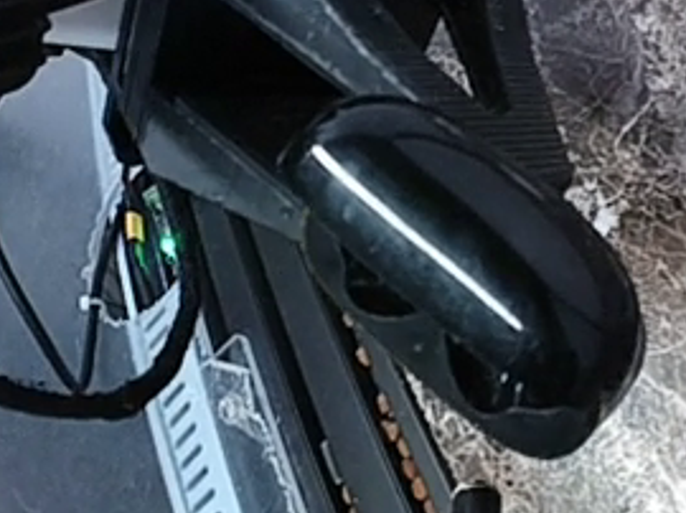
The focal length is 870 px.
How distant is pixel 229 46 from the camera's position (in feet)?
0.542

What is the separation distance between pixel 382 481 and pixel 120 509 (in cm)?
15.3

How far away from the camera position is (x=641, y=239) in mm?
248

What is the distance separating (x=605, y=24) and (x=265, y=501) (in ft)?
0.694

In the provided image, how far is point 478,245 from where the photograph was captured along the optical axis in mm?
95

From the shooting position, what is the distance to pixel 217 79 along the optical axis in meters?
0.169

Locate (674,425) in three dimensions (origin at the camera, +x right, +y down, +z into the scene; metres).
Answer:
(0.089, 0.047, 0.223)

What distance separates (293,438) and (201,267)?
0.108 meters

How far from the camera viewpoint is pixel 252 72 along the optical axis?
0.169 m

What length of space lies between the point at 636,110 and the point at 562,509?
12.5 centimetres

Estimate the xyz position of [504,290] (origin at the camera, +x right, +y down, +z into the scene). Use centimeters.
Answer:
(1.7, 0.4, 9.3)

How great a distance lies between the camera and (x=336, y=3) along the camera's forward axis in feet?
0.440

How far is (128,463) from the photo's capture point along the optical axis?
38.7 centimetres

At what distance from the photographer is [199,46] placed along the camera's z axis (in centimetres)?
16.5

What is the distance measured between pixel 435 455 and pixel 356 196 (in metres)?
0.190

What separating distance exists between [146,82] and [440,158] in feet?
0.293

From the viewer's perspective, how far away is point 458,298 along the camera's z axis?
0.095 meters

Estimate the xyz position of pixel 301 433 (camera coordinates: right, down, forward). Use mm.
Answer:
(-16, 66, 320)
